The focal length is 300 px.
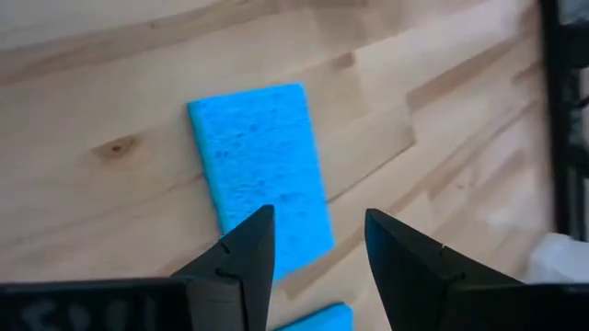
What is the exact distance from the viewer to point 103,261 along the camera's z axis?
14.7 centimetres

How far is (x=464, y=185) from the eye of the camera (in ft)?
0.994

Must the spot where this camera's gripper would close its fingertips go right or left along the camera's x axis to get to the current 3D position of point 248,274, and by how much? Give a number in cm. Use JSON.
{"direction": "left", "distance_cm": 2.1}

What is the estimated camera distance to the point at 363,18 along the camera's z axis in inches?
8.73

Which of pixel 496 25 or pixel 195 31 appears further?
pixel 496 25

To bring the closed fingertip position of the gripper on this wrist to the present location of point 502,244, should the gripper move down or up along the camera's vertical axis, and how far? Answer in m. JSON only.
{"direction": "down", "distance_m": 0.075}

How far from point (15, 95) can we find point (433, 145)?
28.2 cm

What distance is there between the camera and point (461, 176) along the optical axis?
29.9 centimetres

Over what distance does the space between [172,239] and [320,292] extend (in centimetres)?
11.0

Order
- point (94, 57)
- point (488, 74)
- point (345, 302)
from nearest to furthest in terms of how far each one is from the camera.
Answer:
1. point (94, 57)
2. point (345, 302)
3. point (488, 74)

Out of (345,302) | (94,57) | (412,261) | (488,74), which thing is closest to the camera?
(412,261)

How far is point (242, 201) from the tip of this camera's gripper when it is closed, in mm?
65

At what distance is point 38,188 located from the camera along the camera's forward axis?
13.0 cm

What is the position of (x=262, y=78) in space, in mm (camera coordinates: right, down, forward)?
(-21, -53, 179)

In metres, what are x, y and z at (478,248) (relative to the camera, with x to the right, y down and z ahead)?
(0.200, 0.090, 0.325)

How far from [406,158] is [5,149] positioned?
248mm

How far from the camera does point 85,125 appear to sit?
13.8 cm

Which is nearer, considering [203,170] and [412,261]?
[412,261]

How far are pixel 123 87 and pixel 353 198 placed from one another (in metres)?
0.160

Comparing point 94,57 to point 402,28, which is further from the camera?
point 402,28

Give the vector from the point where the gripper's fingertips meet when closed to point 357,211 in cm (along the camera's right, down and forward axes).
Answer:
(3.5, 1.4, 11.3)

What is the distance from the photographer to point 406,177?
251 mm

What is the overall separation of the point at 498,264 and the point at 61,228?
426 mm

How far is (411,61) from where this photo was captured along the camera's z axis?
24.9 centimetres

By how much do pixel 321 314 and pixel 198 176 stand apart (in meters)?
0.128

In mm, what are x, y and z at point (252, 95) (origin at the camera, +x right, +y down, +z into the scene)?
(-24, -39, 162)

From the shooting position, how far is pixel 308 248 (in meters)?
0.185
